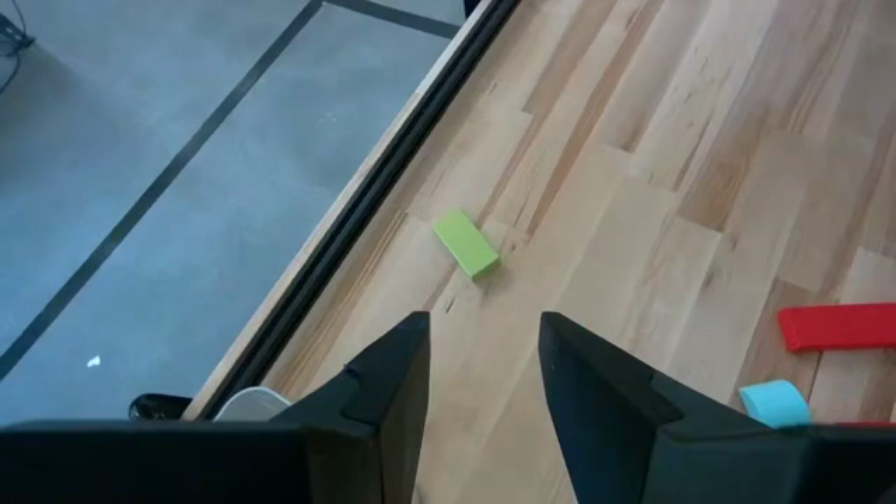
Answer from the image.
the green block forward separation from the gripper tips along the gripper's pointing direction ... 253 millimeters.
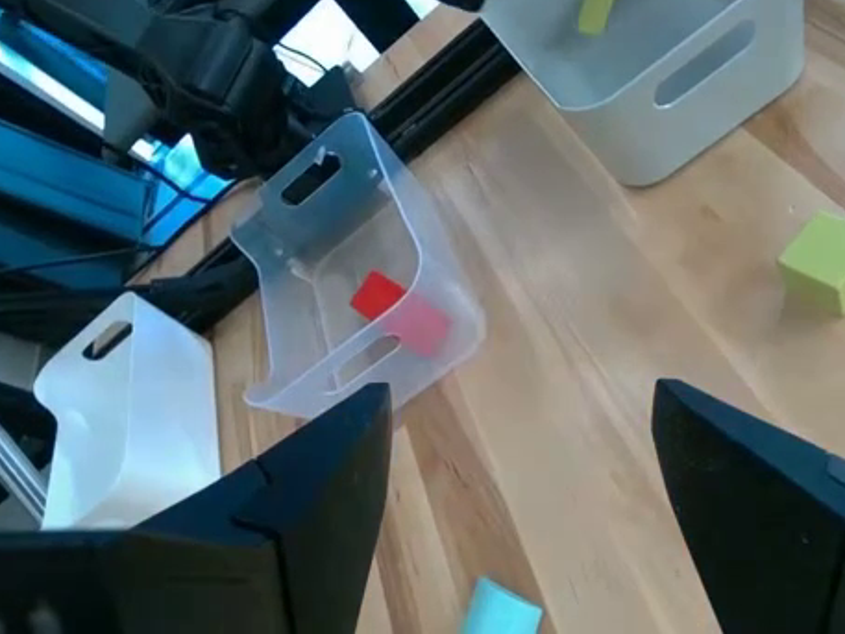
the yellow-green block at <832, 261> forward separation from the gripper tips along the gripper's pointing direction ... 148 millimeters.
